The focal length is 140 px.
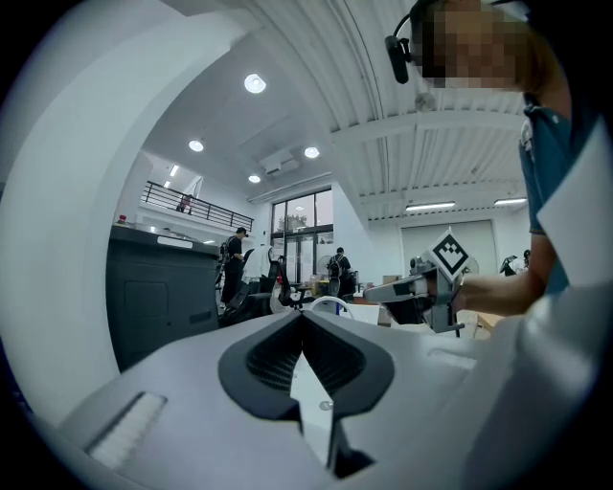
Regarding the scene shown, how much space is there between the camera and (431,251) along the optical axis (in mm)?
181

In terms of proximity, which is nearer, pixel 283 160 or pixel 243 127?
pixel 243 127

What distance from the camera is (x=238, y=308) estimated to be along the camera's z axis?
1085mm

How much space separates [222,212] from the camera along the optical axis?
5815 millimetres

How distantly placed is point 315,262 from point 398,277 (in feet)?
10.067

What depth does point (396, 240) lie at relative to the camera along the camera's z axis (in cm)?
421.3

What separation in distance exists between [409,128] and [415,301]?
1.945 meters

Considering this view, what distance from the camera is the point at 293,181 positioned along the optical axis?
6.012m

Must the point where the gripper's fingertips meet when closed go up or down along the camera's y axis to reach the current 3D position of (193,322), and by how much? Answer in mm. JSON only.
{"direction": "down", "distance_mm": 281}

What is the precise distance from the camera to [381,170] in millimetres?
2197

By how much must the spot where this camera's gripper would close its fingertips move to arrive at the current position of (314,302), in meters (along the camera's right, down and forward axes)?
(0.036, 0.201, 0.475)

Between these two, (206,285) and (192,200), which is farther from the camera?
(192,200)

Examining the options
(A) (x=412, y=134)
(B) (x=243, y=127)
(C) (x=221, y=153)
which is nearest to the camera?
(A) (x=412, y=134)

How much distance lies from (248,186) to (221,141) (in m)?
2.706

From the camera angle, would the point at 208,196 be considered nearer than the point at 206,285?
No

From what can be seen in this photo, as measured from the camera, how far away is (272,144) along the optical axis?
4416 millimetres

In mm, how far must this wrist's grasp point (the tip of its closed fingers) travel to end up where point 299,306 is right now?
2535

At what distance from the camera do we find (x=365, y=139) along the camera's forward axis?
1446mm

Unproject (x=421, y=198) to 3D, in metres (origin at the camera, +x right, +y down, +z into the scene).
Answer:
(2.689, -1.024, 2.682)

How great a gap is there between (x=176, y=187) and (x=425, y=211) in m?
8.952

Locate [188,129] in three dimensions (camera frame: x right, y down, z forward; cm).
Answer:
(-371.8, -365.6, 312.9)

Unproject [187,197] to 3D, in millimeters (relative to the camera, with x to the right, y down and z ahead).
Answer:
(-4542, -1779, 4570)

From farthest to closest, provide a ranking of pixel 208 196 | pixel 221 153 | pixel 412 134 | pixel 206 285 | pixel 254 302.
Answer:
pixel 208 196, pixel 221 153, pixel 412 134, pixel 254 302, pixel 206 285

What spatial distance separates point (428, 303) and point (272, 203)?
7.343 metres

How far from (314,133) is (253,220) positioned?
6579mm

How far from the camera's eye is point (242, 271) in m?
1.426

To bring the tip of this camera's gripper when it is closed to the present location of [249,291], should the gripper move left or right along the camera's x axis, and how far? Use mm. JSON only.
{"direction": "left", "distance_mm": 485}
